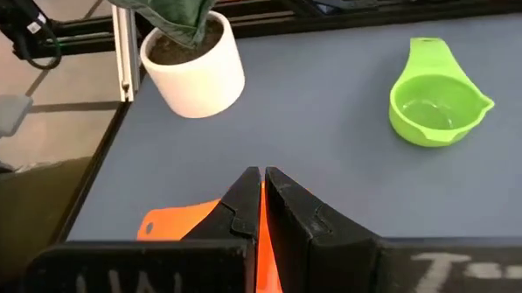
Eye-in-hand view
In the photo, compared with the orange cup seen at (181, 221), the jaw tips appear higher.
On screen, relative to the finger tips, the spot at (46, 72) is higher.
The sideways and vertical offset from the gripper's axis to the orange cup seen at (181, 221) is 5.7 cm to the left and 8.8 cm down.
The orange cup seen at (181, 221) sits 13.8 cm from the gripper's fingertips.
